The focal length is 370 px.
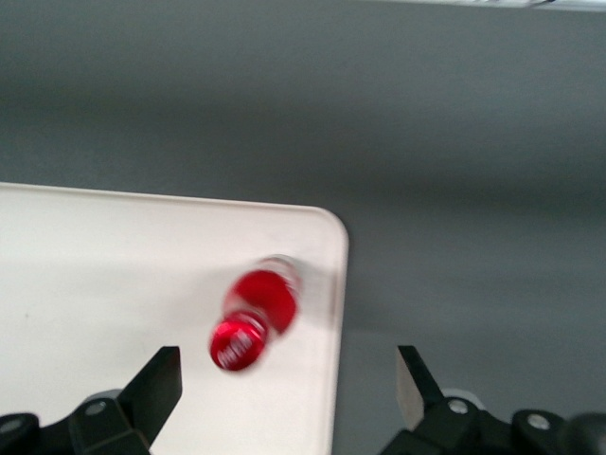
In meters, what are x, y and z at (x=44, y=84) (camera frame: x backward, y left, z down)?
(-0.352, 0.256, -0.140)

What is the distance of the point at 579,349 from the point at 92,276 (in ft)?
1.587

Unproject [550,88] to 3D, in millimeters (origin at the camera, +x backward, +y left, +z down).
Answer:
(-355, -239, -137)

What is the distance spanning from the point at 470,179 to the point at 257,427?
0.319 metres

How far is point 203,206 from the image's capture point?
0.353 meters

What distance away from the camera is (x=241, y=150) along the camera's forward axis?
354 mm

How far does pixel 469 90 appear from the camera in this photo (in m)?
0.355

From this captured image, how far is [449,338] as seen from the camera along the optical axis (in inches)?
13.99

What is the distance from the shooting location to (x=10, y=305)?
353 mm

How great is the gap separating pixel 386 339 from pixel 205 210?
0.216 meters

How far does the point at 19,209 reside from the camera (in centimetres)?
35.3

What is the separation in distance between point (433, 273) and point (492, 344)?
0.302 ft

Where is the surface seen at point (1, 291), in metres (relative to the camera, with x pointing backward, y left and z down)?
(-0.353, 0.299, 0.062)

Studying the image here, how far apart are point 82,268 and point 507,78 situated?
1.495 feet

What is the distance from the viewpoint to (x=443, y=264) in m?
0.355

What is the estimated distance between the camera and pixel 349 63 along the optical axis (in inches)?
13.93

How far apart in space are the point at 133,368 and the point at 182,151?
217 millimetres

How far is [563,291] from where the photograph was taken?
35.6 cm
